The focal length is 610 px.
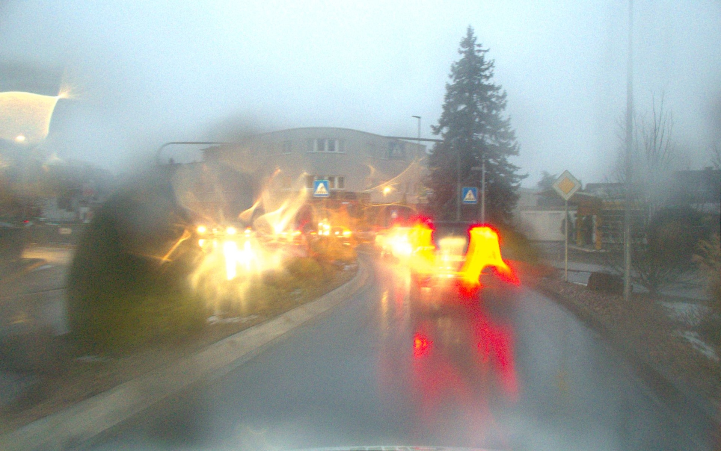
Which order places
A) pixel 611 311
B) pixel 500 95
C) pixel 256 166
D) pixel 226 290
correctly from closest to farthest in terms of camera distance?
pixel 226 290 → pixel 611 311 → pixel 500 95 → pixel 256 166

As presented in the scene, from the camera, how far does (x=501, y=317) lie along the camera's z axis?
12.3 m

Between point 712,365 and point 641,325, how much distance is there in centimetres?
259

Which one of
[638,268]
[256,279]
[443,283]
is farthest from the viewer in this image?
[638,268]

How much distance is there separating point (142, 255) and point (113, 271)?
1.06 feet

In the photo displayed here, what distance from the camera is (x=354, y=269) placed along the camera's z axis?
19.1 m

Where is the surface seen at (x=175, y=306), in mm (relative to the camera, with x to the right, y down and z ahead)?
(-2076, 882, 6607)

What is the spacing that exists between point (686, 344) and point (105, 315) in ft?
22.8

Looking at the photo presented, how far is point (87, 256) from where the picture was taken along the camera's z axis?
658 cm

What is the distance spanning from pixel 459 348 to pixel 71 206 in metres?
62.0

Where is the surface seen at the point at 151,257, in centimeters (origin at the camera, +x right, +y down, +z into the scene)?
(-231, 36, 653)

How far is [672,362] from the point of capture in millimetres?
6526

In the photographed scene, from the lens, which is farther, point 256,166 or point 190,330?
point 256,166

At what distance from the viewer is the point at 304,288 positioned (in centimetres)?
1083

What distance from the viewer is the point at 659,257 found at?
1562 cm

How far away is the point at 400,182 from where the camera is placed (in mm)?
70983

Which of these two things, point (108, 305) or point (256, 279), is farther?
point (256, 279)

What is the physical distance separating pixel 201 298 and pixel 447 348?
6820 millimetres

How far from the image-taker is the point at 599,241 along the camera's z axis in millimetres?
15789

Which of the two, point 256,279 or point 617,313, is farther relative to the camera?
point 256,279

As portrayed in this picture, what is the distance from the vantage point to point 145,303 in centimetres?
642

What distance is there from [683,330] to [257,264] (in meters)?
7.34

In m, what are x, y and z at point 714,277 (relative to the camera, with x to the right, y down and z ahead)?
(5.47, 0.83, 9.54)
